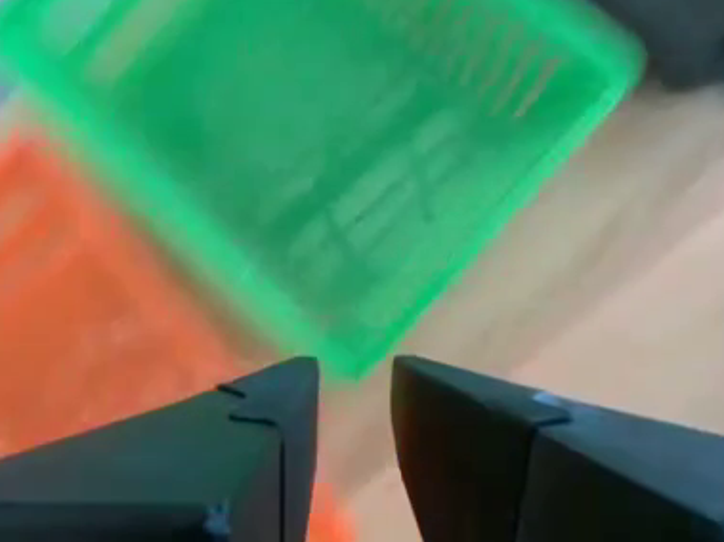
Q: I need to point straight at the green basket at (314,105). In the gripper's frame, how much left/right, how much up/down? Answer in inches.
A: 0.2 inches left, then 1.5 inches up
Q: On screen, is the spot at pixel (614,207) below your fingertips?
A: no
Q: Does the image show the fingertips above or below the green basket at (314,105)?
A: below
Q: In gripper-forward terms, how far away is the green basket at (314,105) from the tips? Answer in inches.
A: approx. 5.4 inches
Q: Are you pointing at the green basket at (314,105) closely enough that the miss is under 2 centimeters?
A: no
